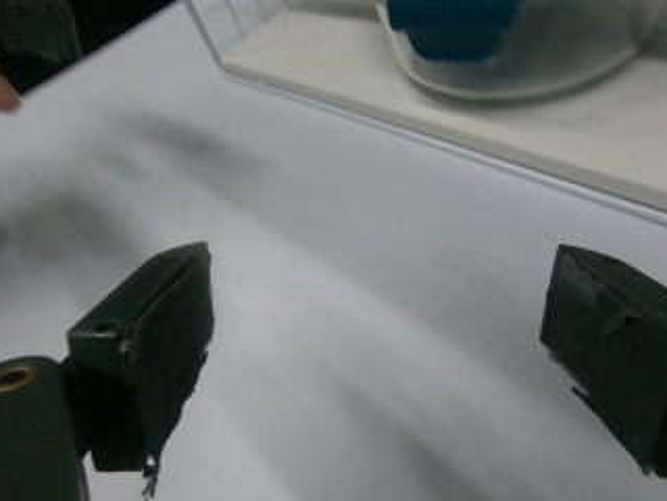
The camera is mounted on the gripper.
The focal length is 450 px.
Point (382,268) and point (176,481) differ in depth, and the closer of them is point (176,481).
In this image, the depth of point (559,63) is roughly 8 in.
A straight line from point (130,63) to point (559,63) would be 15 in long.
